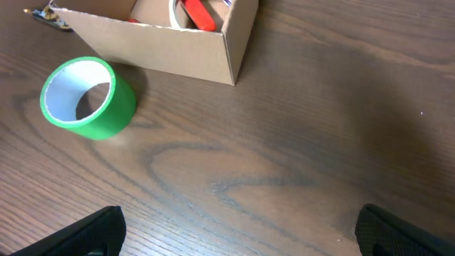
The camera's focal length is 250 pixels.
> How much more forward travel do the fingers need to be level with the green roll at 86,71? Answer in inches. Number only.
9.2
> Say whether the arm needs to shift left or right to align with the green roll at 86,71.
left
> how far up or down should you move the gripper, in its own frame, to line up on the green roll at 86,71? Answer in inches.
up 0.7
